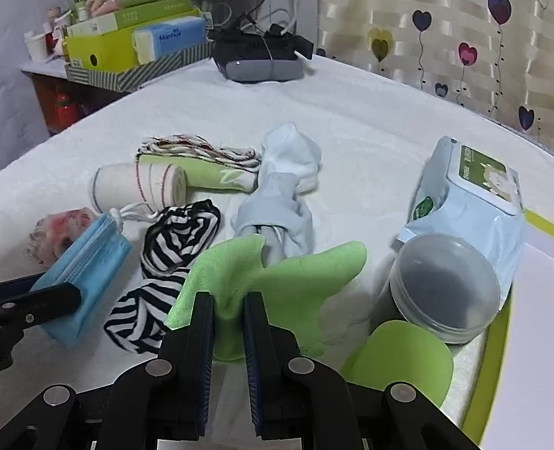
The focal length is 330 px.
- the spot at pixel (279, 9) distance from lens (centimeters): 75.2
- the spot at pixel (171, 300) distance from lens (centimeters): 17.0
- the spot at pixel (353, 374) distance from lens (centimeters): 13.0
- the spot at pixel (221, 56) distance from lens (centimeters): 47.1
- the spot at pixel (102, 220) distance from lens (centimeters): 20.4
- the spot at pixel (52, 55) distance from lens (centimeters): 76.0
